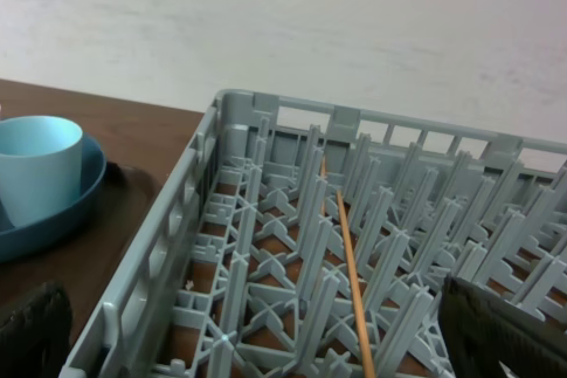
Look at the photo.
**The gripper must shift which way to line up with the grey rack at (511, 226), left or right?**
Pretty sure it's right.

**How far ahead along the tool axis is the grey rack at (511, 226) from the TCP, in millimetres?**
Around 198 millimetres forward.

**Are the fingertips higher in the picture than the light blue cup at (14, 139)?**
No.

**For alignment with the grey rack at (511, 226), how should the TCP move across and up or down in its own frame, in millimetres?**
The in-plane displacement from the gripper axis to the grey rack at (511, 226) amounts to 220 millimetres right and 100 millimetres down.

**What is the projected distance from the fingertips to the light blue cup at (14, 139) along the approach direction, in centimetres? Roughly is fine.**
Roughly 24 centimetres.

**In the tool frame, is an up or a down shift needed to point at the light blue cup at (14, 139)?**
In gripper coordinates, pointing straight at the light blue cup at (14, 139) requires the gripper to move down.

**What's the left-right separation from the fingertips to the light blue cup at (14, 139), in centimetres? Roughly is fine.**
20 centimetres left to line up with the light blue cup at (14, 139).

